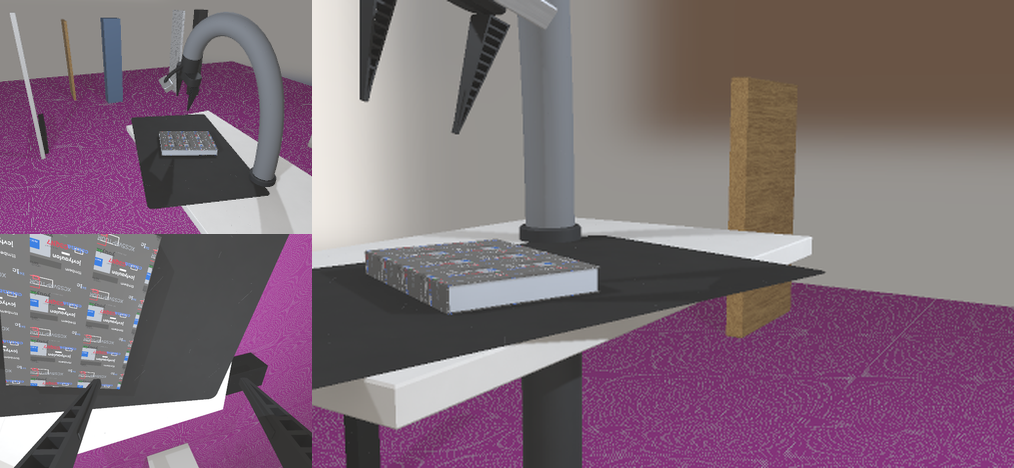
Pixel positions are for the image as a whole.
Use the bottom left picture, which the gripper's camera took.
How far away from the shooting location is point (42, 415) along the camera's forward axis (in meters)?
0.331

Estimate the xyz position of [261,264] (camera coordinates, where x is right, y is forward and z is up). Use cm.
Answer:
(16.7, 29.6, 13.8)

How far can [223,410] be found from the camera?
2.164 m

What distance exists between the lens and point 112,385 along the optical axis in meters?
0.306

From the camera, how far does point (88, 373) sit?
0.282m

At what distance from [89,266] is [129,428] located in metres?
0.339

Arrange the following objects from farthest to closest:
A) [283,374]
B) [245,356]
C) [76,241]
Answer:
[283,374], [245,356], [76,241]

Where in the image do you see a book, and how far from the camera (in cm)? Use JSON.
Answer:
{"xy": [71, 305], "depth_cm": 22.6}

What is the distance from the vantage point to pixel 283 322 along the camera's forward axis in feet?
5.522

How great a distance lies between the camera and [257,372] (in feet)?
5.236

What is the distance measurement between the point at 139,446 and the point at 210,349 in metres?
2.037

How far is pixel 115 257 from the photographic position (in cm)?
21.2

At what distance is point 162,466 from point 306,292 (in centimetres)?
222.6

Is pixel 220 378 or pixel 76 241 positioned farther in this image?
pixel 220 378

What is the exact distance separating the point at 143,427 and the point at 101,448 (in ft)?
5.773

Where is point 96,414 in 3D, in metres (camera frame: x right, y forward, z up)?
(-0.116, 0.367, -0.125)

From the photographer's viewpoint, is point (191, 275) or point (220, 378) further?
point (220, 378)

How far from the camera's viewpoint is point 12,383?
25.6 centimetres
